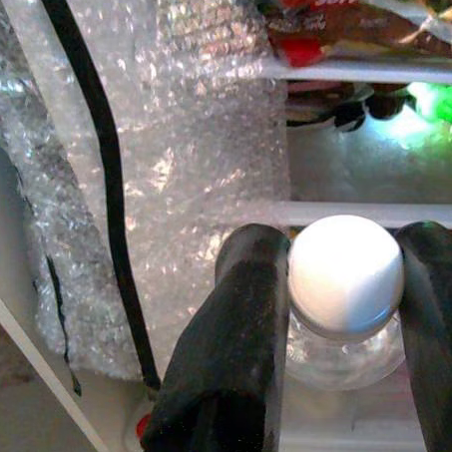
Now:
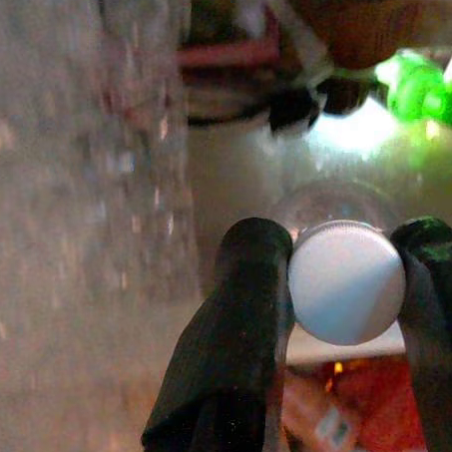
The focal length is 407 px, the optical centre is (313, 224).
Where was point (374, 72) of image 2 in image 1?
[406, 89]
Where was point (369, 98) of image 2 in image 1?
[405, 106]
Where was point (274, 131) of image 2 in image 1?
[338, 129]
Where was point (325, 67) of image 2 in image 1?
[369, 90]
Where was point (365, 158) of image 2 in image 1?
[393, 144]
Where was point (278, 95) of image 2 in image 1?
[340, 107]
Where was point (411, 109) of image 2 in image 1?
[432, 113]
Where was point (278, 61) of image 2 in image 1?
[341, 87]
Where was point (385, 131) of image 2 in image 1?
[413, 128]
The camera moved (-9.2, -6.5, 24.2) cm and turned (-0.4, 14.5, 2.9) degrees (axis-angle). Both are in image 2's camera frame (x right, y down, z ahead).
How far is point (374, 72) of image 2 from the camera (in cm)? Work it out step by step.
In image 1: (406, 89)
Lens distortion: small
With the camera's turn undone = (406, 89) rotated by (0.4, -14.5, -2.9) degrees = (295, 87)
Shift in x = 295 - 374 = -79 px
Pixels from centre = 295 - 313 = -18 px
Depth = (focal length × move right - pixels from centre × move ahead) / shift = (407 × (-9.2) - (-18) × 24.2) / (-79) = (-3744.4 - (-435.6)) / (-79) = -3308.8 / (-79) = 41.9 cm
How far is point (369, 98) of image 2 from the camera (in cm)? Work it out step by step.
In image 1: (405, 106)
Lens distortion: small
With the camera's turn undone = (405, 106) rotated by (0.4, -14.5, -2.9) degrees = (295, 104)
Shift in x = 295 - 369 = -74 px
Pixels from centre = 295 - 313 = -18 px
Depth = (focal length × move right - pixels from centre × move ahead) / shift = (407 × (-9.2) - (-18) × 24.2) / (-74) = (-3744.4 - (-435.6)) / (-74) = -3308.8 / (-74) = 44.7 cm
